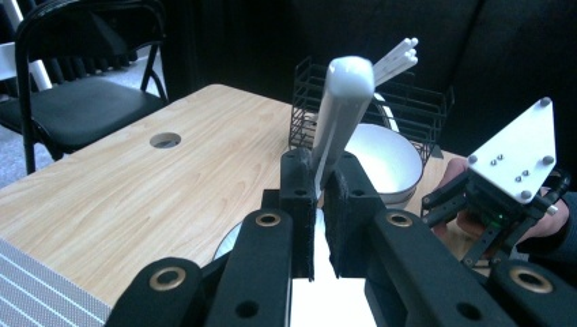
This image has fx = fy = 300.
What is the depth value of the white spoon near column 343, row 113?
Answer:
About 2.4 inches.
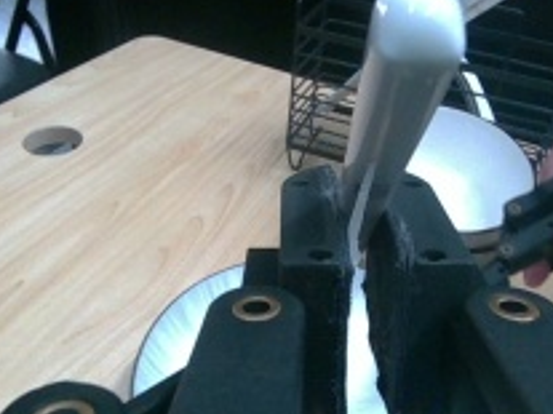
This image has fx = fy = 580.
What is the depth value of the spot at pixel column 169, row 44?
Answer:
About 27.7 inches.
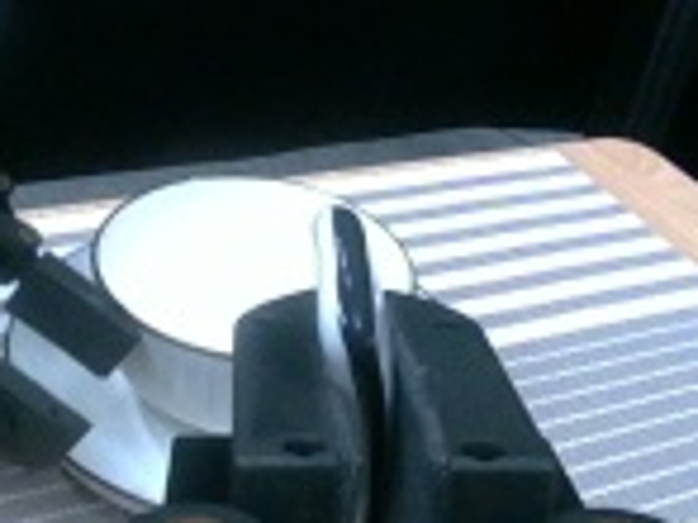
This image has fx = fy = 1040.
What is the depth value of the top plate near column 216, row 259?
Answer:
About 16.1 inches.
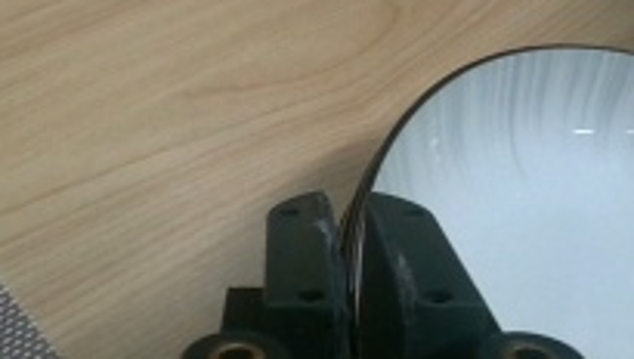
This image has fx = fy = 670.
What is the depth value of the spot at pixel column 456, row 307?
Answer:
About 3.0 inches.
